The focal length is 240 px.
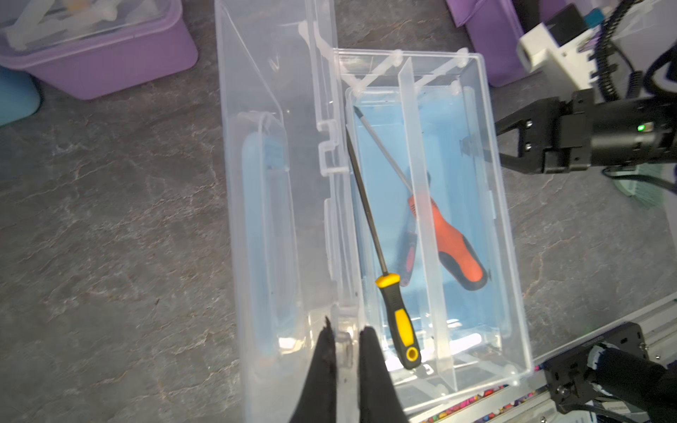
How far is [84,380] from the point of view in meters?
0.245

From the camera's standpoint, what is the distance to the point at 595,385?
35.1 cm

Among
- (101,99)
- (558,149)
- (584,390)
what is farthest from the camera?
(584,390)

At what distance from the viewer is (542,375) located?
354 millimetres

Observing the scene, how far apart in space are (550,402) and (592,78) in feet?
1.357

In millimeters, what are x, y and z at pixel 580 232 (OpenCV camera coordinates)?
(396, 38, 390)

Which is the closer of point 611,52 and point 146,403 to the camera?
point 611,52

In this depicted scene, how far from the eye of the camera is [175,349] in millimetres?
263

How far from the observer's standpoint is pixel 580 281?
1.254 ft

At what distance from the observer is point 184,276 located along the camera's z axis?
27.1 cm

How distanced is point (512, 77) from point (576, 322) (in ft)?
1.219

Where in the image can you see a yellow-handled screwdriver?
(401, 325)

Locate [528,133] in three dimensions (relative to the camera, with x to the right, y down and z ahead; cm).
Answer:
(17.9, -6.7, 22.5)

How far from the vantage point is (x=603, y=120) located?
7.92 inches

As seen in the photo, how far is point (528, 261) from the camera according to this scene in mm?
365

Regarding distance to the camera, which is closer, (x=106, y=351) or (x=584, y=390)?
(x=106, y=351)

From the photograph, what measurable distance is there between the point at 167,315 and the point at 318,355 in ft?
0.892

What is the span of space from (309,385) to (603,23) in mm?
373
